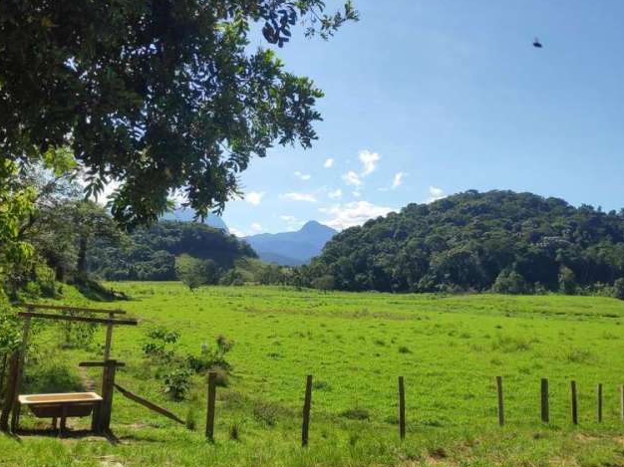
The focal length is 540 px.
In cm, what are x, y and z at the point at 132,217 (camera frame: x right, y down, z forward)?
(-231, -21, 697)

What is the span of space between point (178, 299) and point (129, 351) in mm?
45198

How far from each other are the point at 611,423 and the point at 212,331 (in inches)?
1129

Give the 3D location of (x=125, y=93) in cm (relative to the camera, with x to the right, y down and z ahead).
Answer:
(-195, -147, 566)

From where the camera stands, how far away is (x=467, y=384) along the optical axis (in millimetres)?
27021

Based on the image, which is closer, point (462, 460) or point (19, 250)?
point (19, 250)

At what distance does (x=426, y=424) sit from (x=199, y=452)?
32.8 feet

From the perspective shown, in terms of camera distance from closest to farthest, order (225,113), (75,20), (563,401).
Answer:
(75,20), (225,113), (563,401)

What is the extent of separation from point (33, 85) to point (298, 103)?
3.31 metres

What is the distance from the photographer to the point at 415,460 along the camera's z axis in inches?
510

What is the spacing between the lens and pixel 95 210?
4415 centimetres

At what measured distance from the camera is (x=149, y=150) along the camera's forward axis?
6.41 m

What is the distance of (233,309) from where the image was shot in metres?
62.8

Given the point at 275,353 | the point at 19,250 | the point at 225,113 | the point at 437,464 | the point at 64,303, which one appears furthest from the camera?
the point at 64,303

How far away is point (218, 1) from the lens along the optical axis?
665 cm

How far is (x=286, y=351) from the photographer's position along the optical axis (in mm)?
34064

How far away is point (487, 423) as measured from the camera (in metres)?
19.9

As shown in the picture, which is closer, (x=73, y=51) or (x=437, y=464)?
(x=73, y=51)

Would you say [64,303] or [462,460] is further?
[64,303]

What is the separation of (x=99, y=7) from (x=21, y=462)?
8.96 metres

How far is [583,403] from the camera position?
24146mm

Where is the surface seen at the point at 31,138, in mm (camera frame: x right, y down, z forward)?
(-2846, -960, 5488)

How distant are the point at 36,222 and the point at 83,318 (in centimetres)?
1784
